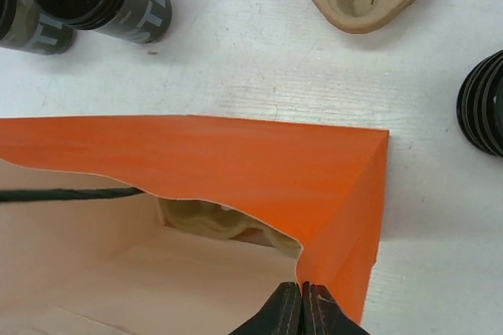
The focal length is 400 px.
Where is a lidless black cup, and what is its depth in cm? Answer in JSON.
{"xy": [126, 8], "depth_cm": 33.9}
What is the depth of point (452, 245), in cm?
38.2
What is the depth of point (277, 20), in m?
0.395
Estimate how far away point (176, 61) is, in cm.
42.5
